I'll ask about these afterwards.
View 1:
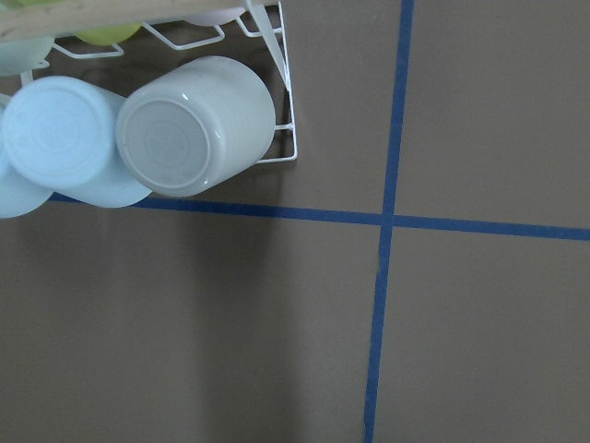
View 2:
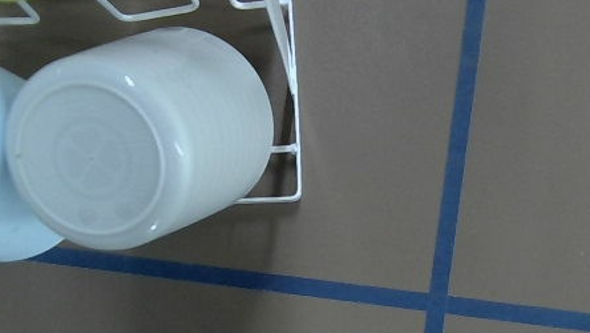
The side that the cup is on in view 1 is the left.
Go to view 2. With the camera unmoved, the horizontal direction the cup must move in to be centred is right.
